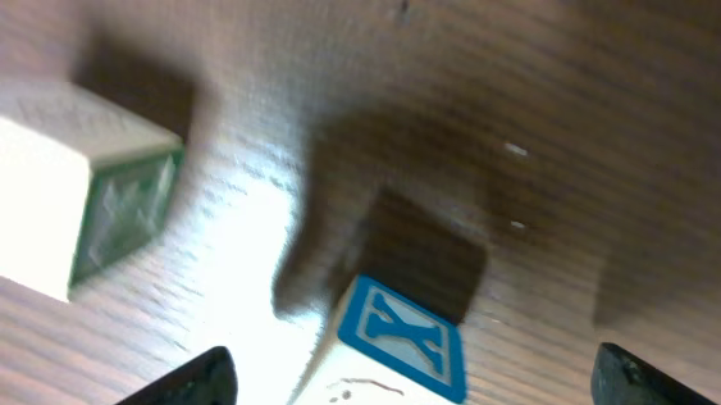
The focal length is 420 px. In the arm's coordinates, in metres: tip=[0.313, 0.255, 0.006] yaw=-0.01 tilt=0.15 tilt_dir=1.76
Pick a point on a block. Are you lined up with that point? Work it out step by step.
Block: at (90, 159)
Where the gripper would land: (405, 381)
Error right in the picture ≈ -0.057 m
Error up in the picture ≈ 0.051 m
Picture right, in the arm's axes = (cos(yaw), sin(yaw)) = (cos(-0.01), sin(-0.01)) = (1.000, -0.010)
Picture up, in the arm's axes = (-sin(yaw), cos(yaw)) = (0.010, 1.000)
Move = error right × picture right + error up × picture up = -0.057 × (1.000, -0.010) + 0.051 × (0.010, 1.000) = (-0.056, 0.052) m
New position = tip + move = (0.313, 0.255) + (-0.056, 0.052) = (0.257, 0.307) m
Length of the move = √((-0.056)² + 0.052²) = 0.076 m
Lined up (within 0.02 m)? 0.076 ≥ 0.02, so no
